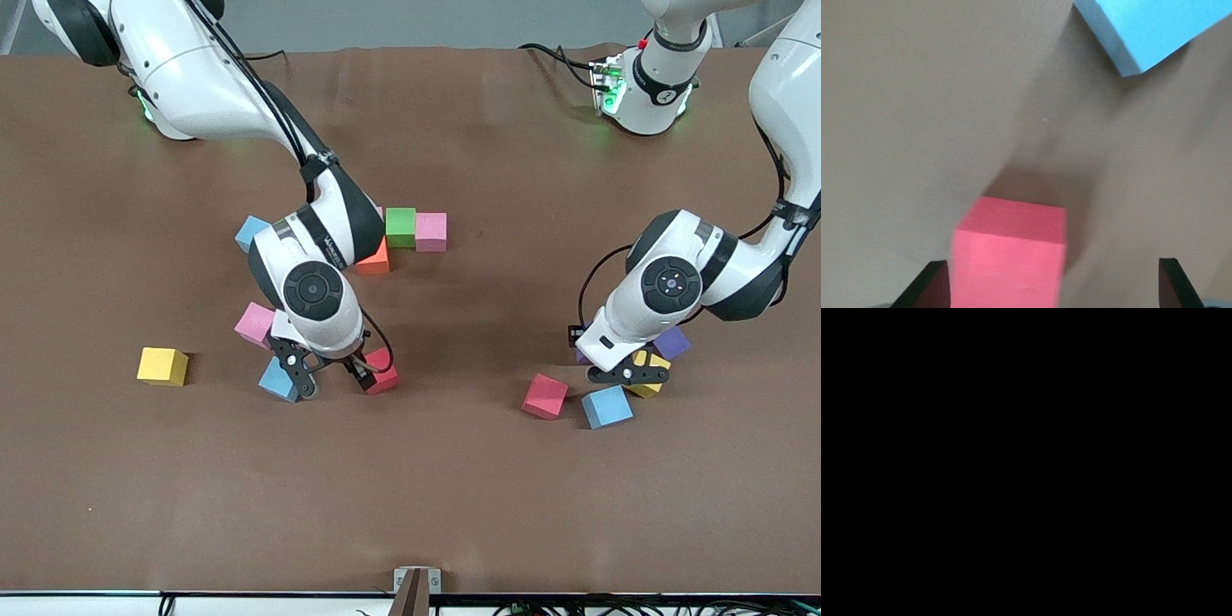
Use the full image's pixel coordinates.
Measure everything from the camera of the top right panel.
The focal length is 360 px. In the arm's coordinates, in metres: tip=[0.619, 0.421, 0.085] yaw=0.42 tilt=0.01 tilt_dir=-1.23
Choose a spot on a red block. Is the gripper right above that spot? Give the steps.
Red block: at (1010, 282)
Going straight down, the gripper lands at: (1057, 235)
Gap right in the image ~ -0.026 m
Gap up in the image ~ -0.022 m
Image right, in the arm's axes = (cos(yaw), sin(yaw)) = (cos(0.42), sin(0.42)) = (0.913, 0.408)
Image up, in the arm's axes = (-sin(yaw), cos(yaw)) = (-0.408, 0.913)
Move = gap right * image right + gap up * image up = -0.026 * (0.913, 0.408) + (-0.022) * (-0.408, 0.913) = (-0.015, -0.031) m
New position = tip + move = (0.619, 0.421) + (-0.015, -0.031) = (0.604, 0.390) m
Distance to move = sqrt((-0.015)**2 + (-0.031)**2) = 0.034 m
Lined up (within 0.02 m)? 0.034 >= 0.02, so no
